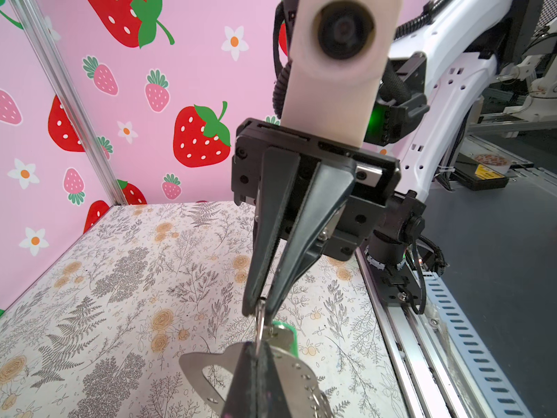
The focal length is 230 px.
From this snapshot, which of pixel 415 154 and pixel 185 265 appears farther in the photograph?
pixel 185 265

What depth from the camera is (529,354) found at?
0.35 metres

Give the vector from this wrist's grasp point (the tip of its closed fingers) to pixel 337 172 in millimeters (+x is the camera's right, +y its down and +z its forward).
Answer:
(40, -72, 36)

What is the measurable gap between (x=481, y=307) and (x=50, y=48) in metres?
1.06

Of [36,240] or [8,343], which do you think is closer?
[8,343]

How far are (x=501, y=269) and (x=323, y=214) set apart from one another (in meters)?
0.53

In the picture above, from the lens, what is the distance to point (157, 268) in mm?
495

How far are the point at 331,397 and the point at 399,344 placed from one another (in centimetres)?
13.3

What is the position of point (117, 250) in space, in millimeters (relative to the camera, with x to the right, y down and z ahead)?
(-406, 98, 548)

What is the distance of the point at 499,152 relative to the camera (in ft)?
2.86

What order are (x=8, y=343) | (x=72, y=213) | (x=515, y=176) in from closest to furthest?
(x=8, y=343), (x=72, y=213), (x=515, y=176)

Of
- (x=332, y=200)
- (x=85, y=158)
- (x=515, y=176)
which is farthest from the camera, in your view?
(x=515, y=176)

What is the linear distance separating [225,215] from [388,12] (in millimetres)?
596

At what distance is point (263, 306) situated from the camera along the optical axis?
3.99 inches

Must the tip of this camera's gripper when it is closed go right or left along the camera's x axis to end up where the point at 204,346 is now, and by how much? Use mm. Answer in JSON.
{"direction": "left", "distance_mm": 110}

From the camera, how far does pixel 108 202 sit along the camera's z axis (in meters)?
0.74

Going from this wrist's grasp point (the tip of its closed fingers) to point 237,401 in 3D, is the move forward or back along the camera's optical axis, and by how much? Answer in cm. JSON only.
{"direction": "back", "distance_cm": 3.1}

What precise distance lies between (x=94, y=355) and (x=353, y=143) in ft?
1.56

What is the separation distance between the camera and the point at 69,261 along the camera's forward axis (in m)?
0.52

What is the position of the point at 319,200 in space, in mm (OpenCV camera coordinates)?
(20, -3, 120)

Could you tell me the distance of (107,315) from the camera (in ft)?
1.32

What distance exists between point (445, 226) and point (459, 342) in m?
0.28

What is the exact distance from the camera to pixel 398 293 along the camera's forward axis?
16.44 inches

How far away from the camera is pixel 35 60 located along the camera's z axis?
1.780 ft

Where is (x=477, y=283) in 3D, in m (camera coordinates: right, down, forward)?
(0.348, 0.124, 0.442)

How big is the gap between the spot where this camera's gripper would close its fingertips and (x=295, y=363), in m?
0.02

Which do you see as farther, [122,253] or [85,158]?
[85,158]
